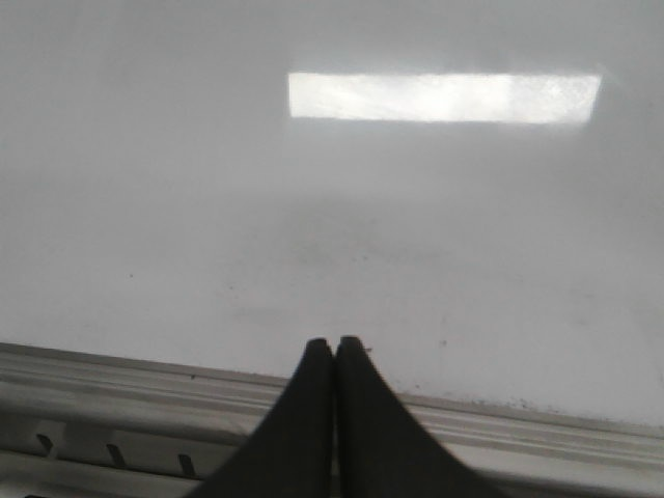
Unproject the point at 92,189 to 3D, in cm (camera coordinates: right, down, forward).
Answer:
(-9.4, -1.9, 19.8)

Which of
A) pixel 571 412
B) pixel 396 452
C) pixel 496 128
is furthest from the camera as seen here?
pixel 496 128

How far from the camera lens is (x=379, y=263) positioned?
7.39 inches

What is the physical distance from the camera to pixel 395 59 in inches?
8.11

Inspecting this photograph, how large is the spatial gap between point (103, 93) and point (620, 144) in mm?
206

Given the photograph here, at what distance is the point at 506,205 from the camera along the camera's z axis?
7.62 inches

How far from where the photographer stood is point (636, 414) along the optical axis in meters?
0.171

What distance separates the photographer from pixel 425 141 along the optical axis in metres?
0.200

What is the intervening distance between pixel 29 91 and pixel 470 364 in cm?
19.9

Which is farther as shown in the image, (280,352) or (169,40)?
(169,40)

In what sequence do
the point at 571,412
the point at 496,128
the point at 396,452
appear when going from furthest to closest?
1. the point at 496,128
2. the point at 571,412
3. the point at 396,452

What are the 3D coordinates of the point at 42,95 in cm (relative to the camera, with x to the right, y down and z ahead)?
(-11.7, -5.7, 20.4)

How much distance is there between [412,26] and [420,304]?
112mm

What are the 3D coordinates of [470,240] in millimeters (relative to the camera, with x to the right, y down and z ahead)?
(50, 1, 190)

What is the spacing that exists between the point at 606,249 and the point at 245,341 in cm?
13.6

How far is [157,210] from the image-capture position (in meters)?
0.196

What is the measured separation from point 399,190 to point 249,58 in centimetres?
8.3

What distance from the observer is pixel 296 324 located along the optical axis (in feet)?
0.595

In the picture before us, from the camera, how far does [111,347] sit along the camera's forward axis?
0.179 m

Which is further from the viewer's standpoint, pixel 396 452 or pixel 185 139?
pixel 185 139

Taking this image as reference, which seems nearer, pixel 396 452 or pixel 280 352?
pixel 396 452

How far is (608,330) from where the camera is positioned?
17.9cm

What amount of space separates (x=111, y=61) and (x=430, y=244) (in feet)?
0.487
